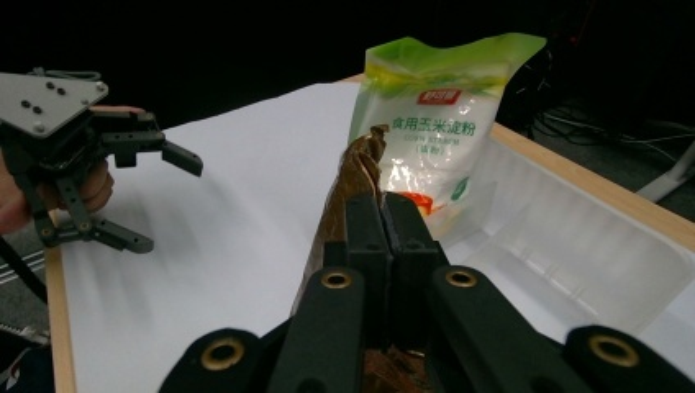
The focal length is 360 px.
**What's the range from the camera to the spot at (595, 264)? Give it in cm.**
28.0

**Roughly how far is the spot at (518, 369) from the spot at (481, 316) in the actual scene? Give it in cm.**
1.1

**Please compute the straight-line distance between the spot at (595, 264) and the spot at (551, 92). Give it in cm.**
184.3

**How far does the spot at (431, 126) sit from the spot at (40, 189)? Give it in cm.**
31.6

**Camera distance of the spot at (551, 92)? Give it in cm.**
180.8

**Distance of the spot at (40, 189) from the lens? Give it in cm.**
27.3

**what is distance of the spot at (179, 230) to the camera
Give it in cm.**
36.8

